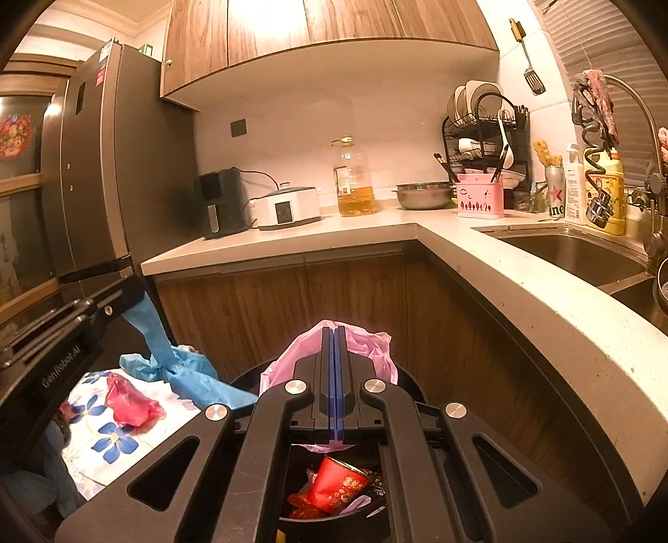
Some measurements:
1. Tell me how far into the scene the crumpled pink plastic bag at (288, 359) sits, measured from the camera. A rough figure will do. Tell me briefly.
Depth: 13 cm.
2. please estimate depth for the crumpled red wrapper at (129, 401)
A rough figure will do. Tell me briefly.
Somewhere near 25 cm.
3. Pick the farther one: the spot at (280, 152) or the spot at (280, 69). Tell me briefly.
Looks like the spot at (280, 152).
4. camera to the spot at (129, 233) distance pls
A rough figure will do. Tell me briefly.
About 72 cm.
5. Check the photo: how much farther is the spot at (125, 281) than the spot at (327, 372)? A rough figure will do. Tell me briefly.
It's 3 cm deeper.
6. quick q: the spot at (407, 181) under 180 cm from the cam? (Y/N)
Y.
